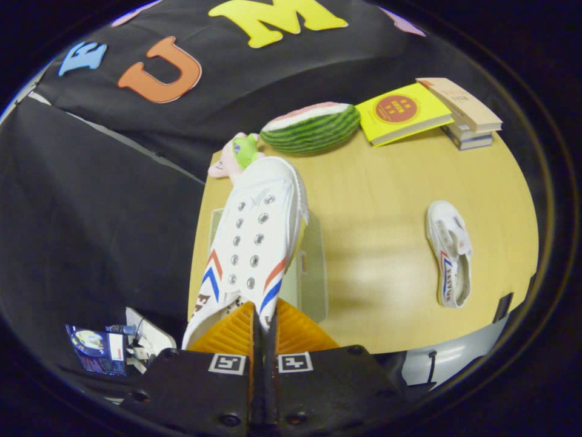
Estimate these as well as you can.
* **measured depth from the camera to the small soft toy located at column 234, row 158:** 56.4 cm
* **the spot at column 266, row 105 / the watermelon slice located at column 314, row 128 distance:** 31.4 cm
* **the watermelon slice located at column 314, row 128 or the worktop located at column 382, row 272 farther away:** the watermelon slice
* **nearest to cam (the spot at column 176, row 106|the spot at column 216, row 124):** the spot at column 176, row 106
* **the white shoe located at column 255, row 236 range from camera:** 14.3 cm
